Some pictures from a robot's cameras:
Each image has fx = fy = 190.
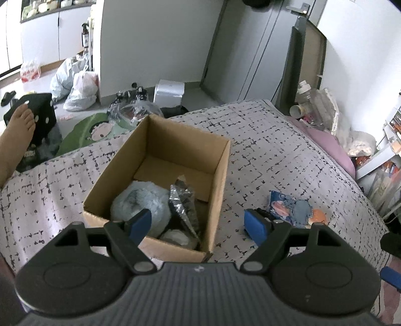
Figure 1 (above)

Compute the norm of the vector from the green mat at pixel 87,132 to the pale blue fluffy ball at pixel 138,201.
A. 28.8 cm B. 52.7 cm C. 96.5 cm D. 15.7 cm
C.
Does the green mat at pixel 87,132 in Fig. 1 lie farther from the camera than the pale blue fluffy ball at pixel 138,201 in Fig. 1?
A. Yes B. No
A.
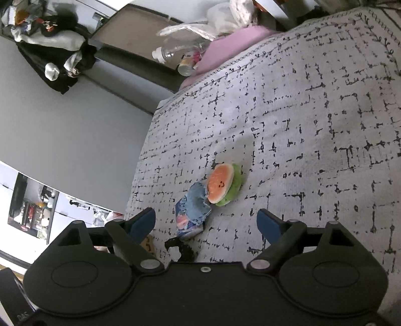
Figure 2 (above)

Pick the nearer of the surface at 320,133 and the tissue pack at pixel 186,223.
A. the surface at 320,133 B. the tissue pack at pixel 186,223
A.
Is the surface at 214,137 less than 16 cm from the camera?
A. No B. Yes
A.
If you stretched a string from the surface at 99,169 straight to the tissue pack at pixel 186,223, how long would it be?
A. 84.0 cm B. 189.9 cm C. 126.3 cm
C.
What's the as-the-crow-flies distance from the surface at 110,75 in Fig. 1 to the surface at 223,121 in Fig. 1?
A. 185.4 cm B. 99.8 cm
B.
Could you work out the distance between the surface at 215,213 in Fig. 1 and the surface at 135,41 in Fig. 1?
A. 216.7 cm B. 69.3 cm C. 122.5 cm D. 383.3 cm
C.
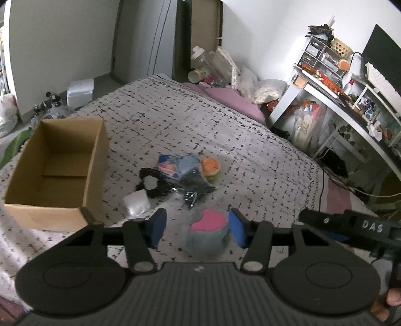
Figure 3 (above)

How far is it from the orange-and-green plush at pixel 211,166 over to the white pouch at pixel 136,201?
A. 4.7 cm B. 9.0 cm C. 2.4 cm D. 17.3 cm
D.
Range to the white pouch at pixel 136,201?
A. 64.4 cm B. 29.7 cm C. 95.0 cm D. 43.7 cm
B.
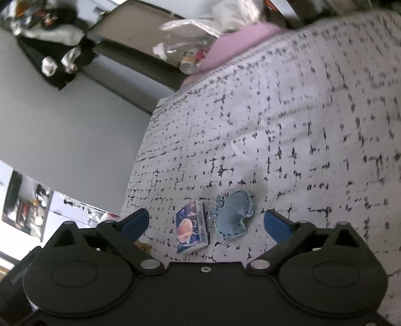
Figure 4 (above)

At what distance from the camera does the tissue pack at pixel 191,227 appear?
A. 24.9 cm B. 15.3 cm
A.
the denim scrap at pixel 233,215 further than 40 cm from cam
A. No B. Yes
A.
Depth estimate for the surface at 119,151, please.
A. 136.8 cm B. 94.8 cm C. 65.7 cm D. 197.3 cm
A.
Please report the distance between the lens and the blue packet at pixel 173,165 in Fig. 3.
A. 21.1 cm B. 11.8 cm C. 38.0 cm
C.
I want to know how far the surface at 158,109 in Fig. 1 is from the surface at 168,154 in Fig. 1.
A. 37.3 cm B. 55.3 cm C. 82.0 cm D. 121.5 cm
C.
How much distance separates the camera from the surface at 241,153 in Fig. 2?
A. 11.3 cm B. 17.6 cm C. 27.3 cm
C.
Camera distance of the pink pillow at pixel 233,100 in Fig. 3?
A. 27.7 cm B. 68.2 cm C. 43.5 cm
B.
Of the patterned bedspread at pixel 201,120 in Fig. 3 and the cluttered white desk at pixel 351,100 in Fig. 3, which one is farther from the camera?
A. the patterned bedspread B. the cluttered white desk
B.
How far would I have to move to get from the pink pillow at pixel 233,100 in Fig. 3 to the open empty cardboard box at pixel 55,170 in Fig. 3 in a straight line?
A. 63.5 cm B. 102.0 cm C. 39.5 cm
A.
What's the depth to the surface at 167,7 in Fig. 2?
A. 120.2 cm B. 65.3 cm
B.
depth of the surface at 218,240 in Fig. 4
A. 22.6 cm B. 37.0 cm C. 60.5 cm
A.
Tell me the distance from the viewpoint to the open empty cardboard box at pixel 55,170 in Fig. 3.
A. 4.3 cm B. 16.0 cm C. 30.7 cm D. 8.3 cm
C.
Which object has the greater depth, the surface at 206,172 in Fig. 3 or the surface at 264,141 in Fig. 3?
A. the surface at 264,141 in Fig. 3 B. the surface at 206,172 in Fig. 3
A.
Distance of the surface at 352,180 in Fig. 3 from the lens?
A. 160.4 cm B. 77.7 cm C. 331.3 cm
B.
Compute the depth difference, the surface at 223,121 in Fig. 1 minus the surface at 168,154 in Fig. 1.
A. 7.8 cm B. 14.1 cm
B.
